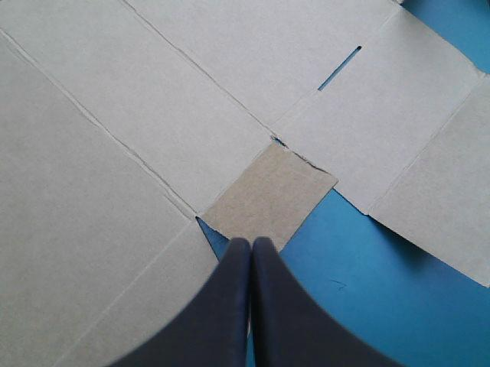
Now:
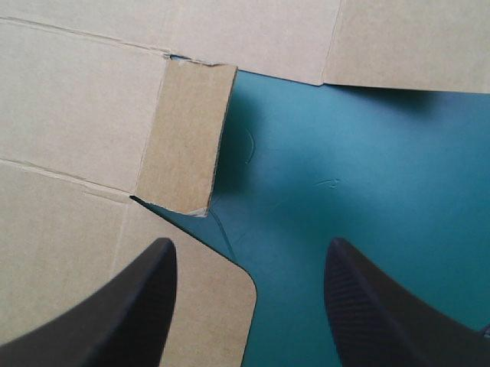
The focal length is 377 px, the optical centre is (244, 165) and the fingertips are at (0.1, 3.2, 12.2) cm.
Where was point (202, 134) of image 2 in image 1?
[290, 207]
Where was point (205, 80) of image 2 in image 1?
[306, 174]
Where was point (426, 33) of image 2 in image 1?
[452, 223]
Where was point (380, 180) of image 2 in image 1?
[374, 301]
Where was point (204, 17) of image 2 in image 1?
[310, 128]
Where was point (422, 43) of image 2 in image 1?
[446, 227]
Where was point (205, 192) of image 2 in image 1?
[278, 247]
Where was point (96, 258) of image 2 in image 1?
[144, 247]
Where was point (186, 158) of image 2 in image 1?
[267, 216]
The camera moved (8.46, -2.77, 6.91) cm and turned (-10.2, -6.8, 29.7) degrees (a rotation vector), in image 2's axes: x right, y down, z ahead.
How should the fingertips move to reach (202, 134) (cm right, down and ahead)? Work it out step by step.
In image 1: (290, 207)
Lens distortion: small
Corrected for the turn = (290, 207) rotated by (10.2, 6.8, -29.7) degrees = (333, 102)
Parallax in x = 333 - 202 = 131 px
Pixels from centre = 333 - 244 = 89 px
Depth = (focal length × move right - pixels from centre × move ahead) / parallax = (377 × 8.46 - 89 × 6.91) / 131 = (3189.42 - 614.99) / 131 = 2574.43 / 131 = 19.7 cm
Right of the camera = (x - centre x) × depth / focal length = (202 - 244) × 19.7 / 377 = -2.2 cm
Down from the camera = (y - centre y) × depth / focal length = (134 - 165) × 19.7 / 377 = -1.6 cm
From the fingertips = (right, down, depth) - fingertips = (-2.2, -1.6, 19.7) - (0.1, 3.2, 12.2) = (-2.3, -4.8, 7.5) cm
Between the fingers? no
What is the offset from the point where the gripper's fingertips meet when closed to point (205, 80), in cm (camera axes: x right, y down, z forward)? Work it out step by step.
In image 1: (306, 174)
Lens distortion: small
Corrected for the turn = (306, 174) rotated by (10.2, 6.8, -29.7) degrees = (331, 63)
Parallax in x = 331 - 205 = 126 px
Pixels from centre = 331 - 244 = 87 px
Depth = (focal length × move right - pixels from centre × move ahead) / parallax = (377 × 8.46 - 87 × 6.91) / 126 = (3189.42 - 601.17) / 126 = 2588.25 / 126 = 20.5 cm
Right of the camera = (x - centre x) × depth / focal length = (205 - 244) × 20.5 / 377 = -2.1 cm
Down from the camera = (y - centre y) × depth / focal length = (80 - 165) × 20.5 / 377 = -4.6 cm
From the fingertips = (right, down, depth) - fingertips = (-2.1, -4.6, 20.5) - (0.1, 3.2, 12.2) = (-2.2, -7.8, 8.3) cm
Between the fingers? no
